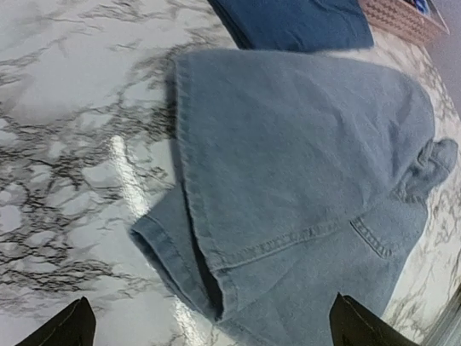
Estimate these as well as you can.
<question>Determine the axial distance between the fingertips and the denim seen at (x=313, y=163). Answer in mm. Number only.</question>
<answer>168</answer>
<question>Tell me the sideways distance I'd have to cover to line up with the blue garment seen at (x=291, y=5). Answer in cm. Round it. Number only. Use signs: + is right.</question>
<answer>10</answer>
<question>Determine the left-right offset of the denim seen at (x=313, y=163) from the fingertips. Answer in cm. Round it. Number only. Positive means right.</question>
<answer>9</answer>
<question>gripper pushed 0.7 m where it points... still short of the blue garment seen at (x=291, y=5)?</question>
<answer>no</answer>
